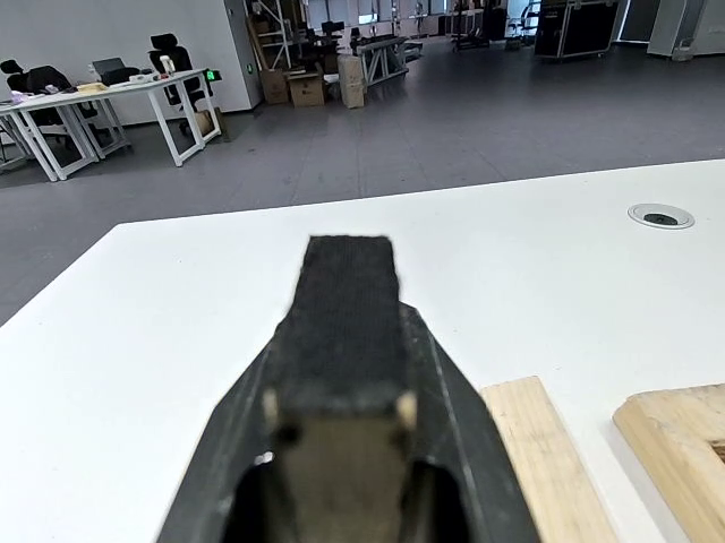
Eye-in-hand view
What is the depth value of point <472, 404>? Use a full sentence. Point <472, 404> sits 69 mm from the camera.
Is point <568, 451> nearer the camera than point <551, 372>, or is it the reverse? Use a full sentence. Out of point <568, 451> and point <551, 372>, closest to the camera is point <568, 451>.
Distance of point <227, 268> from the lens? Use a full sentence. The camera sees point <227, 268> at a depth of 398 mm.
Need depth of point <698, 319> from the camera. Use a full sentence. The estimated depth of point <698, 319> from the camera is 263 mm.
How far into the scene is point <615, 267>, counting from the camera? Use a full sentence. From where the picture was taken, point <615, 267> is about 321 mm away.
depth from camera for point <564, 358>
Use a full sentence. The distance between the camera and point <564, 358> comes out to 249 mm.
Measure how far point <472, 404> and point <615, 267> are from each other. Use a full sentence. The straight-line distance between point <472, 404> and point <615, 267> is 334 mm.
